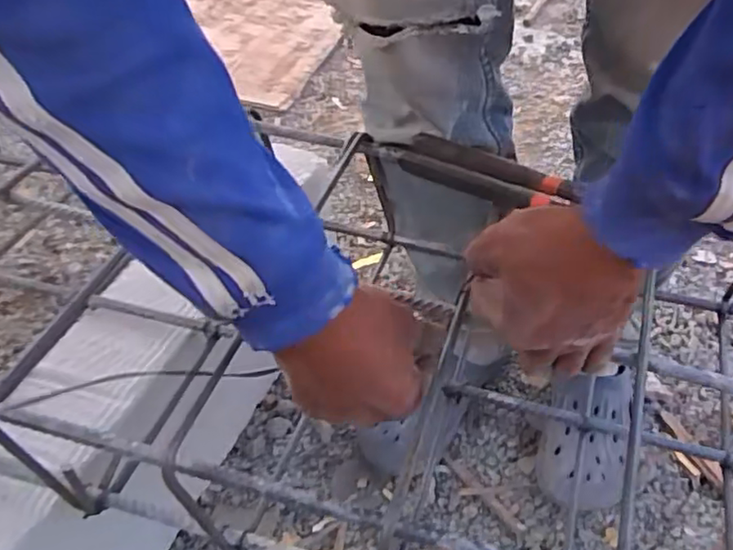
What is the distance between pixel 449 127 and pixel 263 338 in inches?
10.89

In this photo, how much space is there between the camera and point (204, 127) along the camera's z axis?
0.909ft

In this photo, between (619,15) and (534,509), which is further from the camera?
(534,509)

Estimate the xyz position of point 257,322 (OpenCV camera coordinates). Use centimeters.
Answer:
(-5.1, 2.4, 30.6)

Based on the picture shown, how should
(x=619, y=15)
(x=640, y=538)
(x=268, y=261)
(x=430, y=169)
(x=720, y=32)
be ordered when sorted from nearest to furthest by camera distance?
1. (x=720, y=32)
2. (x=268, y=261)
3. (x=619, y=15)
4. (x=430, y=169)
5. (x=640, y=538)

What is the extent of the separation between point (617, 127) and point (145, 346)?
0.43 m

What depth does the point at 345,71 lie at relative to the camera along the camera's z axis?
1339 millimetres

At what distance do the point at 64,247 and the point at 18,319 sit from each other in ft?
0.49

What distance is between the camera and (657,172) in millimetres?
252

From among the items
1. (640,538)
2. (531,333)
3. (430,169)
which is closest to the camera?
(531,333)

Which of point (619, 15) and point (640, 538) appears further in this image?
point (640, 538)

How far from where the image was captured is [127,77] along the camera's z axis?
25.4 centimetres

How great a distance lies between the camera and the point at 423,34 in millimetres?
473

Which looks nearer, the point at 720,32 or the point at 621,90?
the point at 720,32

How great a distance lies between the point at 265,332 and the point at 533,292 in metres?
0.14

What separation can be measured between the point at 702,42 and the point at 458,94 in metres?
0.26

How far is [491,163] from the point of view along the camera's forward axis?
496 mm

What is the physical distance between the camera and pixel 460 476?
0.66 meters

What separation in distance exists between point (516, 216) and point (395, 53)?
0.688 ft

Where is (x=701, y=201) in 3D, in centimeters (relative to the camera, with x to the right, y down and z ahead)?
(13.6, -3.0, 24.1)

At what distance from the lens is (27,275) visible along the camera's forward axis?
91.5 centimetres

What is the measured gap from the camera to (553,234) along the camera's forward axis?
1.001 feet

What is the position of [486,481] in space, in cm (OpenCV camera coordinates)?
(13.3, 22.9, 65.2)
